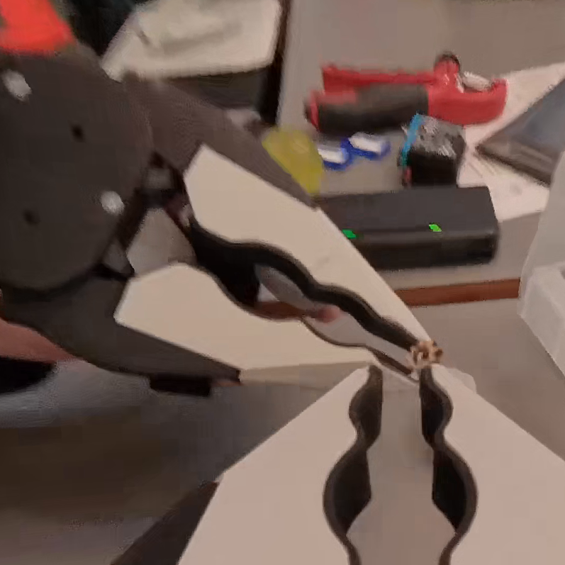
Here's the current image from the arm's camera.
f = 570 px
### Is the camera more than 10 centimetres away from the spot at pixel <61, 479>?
Yes.

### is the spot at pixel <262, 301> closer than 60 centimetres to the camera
Yes.

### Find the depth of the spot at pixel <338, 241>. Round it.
Approximately 21 centimetres.

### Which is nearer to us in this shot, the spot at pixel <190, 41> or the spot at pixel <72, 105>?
The spot at pixel <72, 105>.

